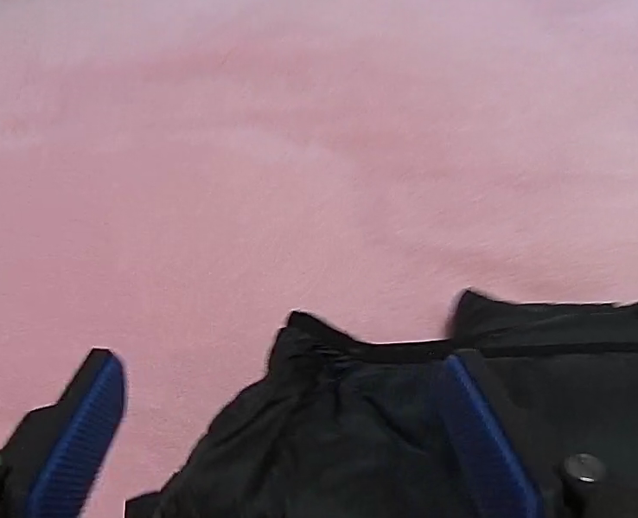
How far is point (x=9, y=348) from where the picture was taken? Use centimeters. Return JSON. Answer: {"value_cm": 31.3}
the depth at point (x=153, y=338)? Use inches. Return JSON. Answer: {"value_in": 12.5}
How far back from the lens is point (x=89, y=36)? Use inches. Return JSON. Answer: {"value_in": 22.3}
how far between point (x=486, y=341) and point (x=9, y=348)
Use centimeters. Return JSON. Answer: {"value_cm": 29.7}
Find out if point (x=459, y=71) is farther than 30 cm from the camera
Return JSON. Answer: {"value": true}
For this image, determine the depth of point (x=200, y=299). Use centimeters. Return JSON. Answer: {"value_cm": 33.5}
